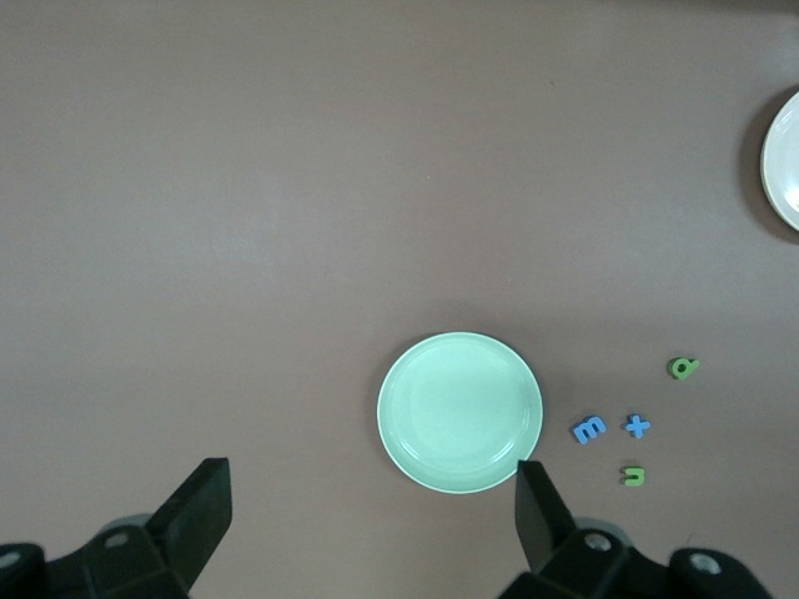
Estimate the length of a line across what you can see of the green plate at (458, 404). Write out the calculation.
Real size ≈ 20.0 cm
Edge pixels: (402, 470), (517, 355)
Size in the image = sqrt((517 - 402)^2 + (470 - 355)^2) = 163 px
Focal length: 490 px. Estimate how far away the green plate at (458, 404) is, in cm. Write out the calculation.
Distance from the camera = focal length * real size / size in the image = 490 * 20.0 / 163 = 60.1 cm
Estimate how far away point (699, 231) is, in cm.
59.6
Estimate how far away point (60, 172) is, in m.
0.595
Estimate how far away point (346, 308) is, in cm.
60.5
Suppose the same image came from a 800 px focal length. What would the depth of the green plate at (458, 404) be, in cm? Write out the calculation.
Distance from the camera = focal length * real size / size in the image = 800 * 20.0 / 163 = 98.2 cm
